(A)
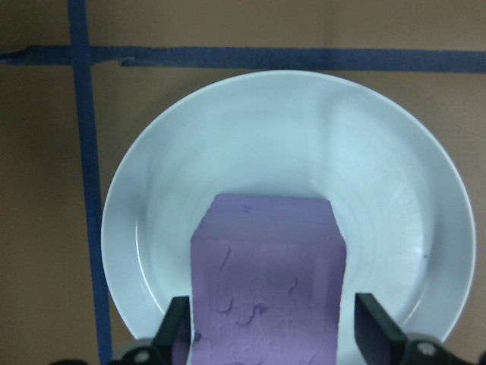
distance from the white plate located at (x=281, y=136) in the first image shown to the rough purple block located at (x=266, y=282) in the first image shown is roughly 77mm
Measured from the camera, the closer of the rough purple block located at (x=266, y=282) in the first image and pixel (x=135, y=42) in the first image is the rough purple block located at (x=266, y=282) in the first image.
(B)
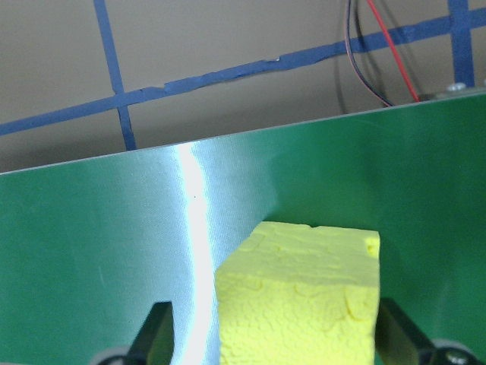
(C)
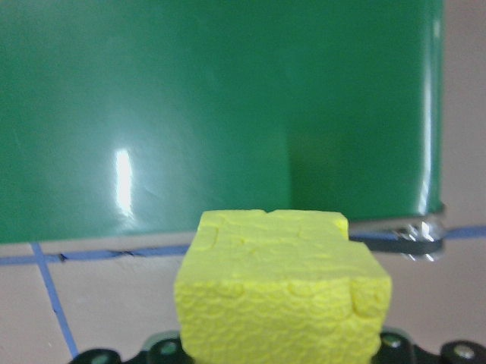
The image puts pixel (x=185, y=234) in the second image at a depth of 204mm.
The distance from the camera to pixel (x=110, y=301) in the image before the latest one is 231mm.
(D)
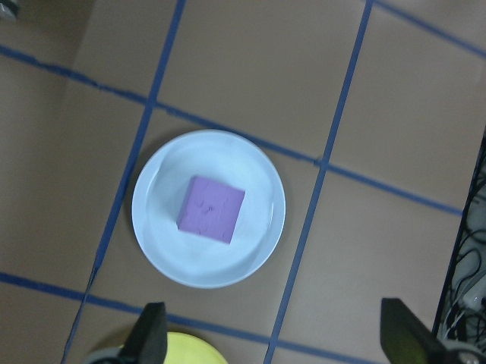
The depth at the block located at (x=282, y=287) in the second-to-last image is 99mm.
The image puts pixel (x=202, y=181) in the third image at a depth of 205mm.
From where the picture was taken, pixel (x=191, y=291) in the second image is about 210mm away.
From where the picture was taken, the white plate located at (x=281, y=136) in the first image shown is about 180mm away.
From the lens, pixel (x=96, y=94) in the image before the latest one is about 201mm away.
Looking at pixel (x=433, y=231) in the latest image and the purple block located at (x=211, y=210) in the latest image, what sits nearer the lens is the purple block located at (x=211, y=210) in the latest image.
